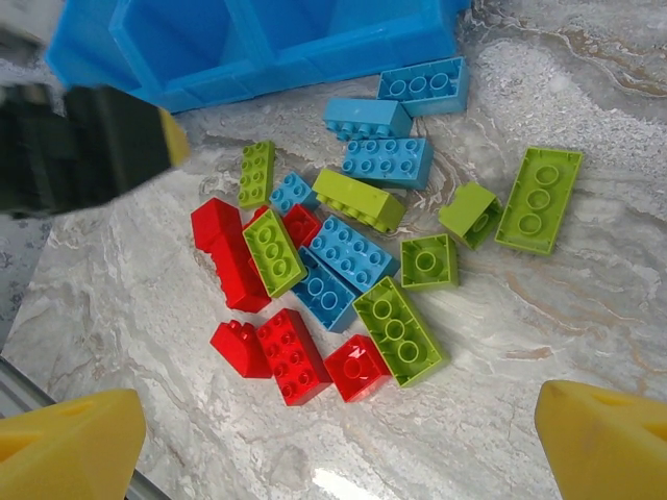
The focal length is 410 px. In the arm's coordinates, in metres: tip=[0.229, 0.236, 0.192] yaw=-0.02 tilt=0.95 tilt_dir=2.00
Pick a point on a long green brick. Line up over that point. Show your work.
Long green brick: pixel (398, 332)
Going straight down, the gripper lands at: (497, 406)
Offset right in the picture ~ -0.052 m
Offset up in the picture ~ 0.046 m
Picture right, in the arm's axes = (cos(yaw), sin(yaw)) = (cos(-0.02), sin(-0.02)) = (1.000, -0.020)
Picture up, in the arm's axes = (-sin(yaw), cos(yaw)) = (0.020, 1.000)
Move = offset right * picture right + offset up * picture up = -0.052 * (1.000, -0.020) + 0.046 * (0.020, 1.000) = (-0.051, 0.047) m
Target = tip + move = (0.229, 0.236) + (-0.051, 0.047) = (0.178, 0.283) m
Distance to move = sqrt((-0.051)**2 + 0.047**2) = 0.069 m
Lined up before moving (within 0.02 m)? 0.069 >= 0.02, so no
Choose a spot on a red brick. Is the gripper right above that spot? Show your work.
Red brick: pixel (359, 366)
Going straight down, the gripper lands at: (497, 406)
Offset right in the picture ~ -0.078 m
Offset up in the picture ~ 0.026 m
Picture right, in the arm's axes = (cos(yaw), sin(yaw)) = (cos(-0.02), sin(-0.02)) = (1.000, -0.020)
Picture up, in the arm's axes = (-sin(yaw), cos(yaw)) = (0.020, 1.000)
Move = offset right * picture right + offset up * picture up = -0.078 * (1.000, -0.020) + 0.026 * (0.020, 1.000) = (-0.077, 0.028) m
Target = tip + move = (0.229, 0.236) + (-0.077, 0.028) = (0.152, 0.264) m
Distance to move = sqrt((-0.077)**2 + 0.028**2) = 0.082 m
Lined up (within 0.02 m)? 0.082 >= 0.02, so no
